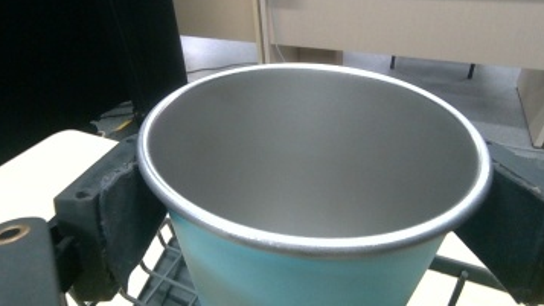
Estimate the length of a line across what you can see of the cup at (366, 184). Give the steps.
Real span ≈ 6.7 cm
Opposite edges: (148, 184), (489, 184)
Span in pixels = 489 - 148 = 341 px
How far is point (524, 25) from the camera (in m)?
1.107
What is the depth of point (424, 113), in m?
0.095
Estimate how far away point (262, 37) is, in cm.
147.7
